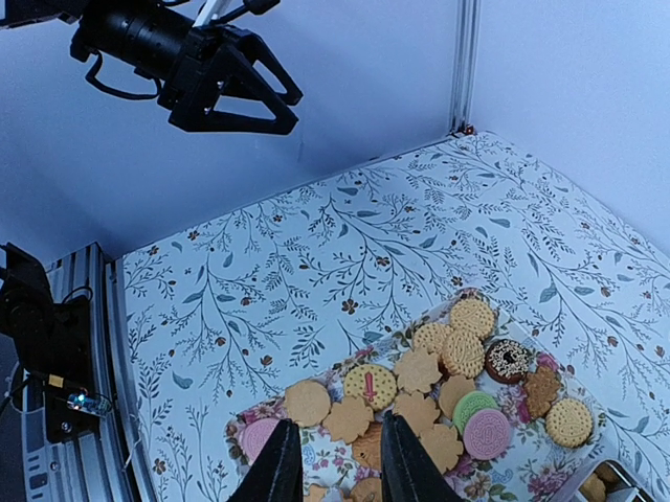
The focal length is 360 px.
Which way is the pink cookie located at (487, 436) from the hand, and how far along each of the hand's axes (centimetres)?

12.2 cm right, 15.5 cm down and 9.4 cm forward in the hand's frame.

Calculate the end-effector-frame translation, excluding approach, that aligns the gripper with the flowered tray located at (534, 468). I need it in centimetres.

Move 16.7 cm right and 17.9 cm down to align with the flowered tray.

How far must the end effector move forward until its tips are level with the flowered tray (centimetres)?

6.7 cm or so.

